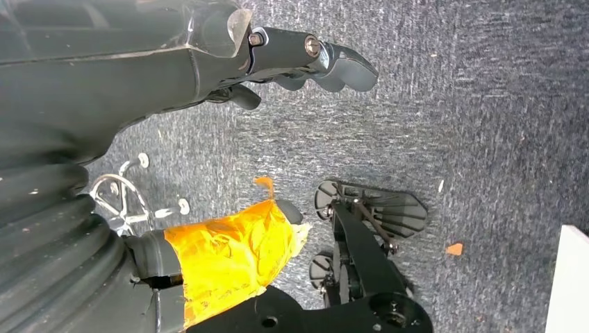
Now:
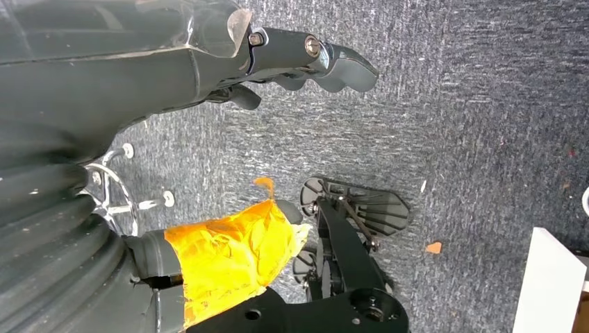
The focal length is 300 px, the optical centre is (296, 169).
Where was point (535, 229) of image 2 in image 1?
[563, 227]
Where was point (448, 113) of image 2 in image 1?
[464, 109]
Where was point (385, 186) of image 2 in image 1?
[401, 187]
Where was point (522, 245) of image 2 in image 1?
[550, 244]
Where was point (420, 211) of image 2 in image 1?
[439, 211]
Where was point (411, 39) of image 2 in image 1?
[422, 35]
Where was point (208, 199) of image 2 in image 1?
[222, 206]
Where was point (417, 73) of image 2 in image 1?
[429, 70]
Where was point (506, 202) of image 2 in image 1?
[530, 199]
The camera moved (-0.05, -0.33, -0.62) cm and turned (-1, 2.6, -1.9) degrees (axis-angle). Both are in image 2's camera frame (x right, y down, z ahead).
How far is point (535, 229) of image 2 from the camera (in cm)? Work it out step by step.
Match in image 1: (563, 227)
Lens distortion: small
Corrected for the turn = (563, 227) rotated by (1, -2.6, 1.9) degrees = (537, 228)
Disparity in x = 537 − 535 = 2 px, too small to triangulate
Estimated depth ≈ 54.8 cm
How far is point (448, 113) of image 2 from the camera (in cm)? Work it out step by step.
Match in image 1: (464, 109)
Lens distortion: small
Corrected for the turn = (464, 109) rotated by (1, -2.6, 1.9) degrees = (449, 110)
Disparity in y = 110 − 113 = -3 px, too small to triangulate
Estimated depth ≈ 57.4 cm
